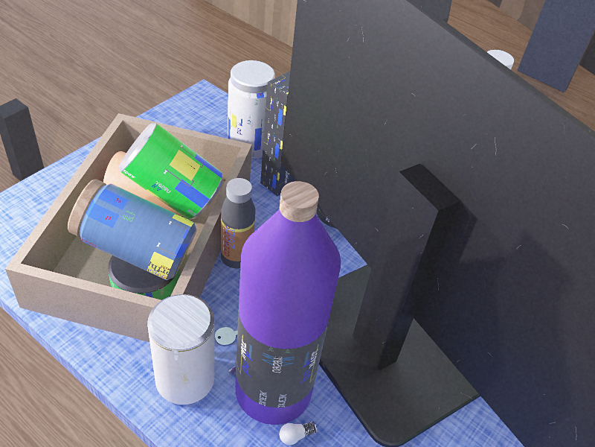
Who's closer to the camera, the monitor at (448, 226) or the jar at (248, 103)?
monitor
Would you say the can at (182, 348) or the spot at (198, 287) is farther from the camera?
spot at (198, 287)
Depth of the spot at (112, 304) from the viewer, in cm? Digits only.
72
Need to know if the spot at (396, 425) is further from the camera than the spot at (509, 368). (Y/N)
Y.
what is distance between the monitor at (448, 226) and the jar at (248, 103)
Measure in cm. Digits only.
42
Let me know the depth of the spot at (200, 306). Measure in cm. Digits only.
65
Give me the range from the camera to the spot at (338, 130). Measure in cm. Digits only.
70
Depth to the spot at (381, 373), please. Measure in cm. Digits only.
75
